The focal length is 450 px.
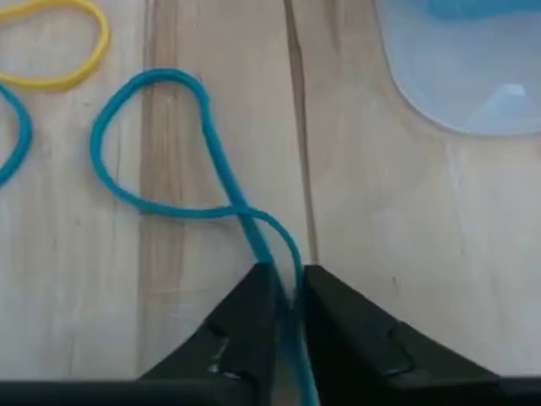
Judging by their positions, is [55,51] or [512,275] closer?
[512,275]

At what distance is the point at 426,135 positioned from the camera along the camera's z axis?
115mm

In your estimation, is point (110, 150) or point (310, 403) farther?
point (110, 150)

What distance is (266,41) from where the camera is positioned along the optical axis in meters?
0.125

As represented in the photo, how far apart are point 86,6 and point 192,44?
0.033 meters

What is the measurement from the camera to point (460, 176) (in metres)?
0.112

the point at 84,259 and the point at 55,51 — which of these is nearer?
the point at 84,259

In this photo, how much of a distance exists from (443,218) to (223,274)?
0.054m

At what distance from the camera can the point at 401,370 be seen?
2.41 inches

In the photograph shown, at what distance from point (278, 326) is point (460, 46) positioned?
9.1 cm

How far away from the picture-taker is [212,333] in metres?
0.070

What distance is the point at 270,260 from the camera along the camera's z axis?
0.348 feet

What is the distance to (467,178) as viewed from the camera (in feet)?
0.367

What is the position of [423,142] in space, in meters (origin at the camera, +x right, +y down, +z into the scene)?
(0.038, -0.015, 0.115)

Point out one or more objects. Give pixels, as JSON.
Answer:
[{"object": "teal rubber band", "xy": [168, 149]}]

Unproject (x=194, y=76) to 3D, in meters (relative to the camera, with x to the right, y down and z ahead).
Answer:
(-0.021, -0.034, 0.121)

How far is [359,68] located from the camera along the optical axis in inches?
4.87
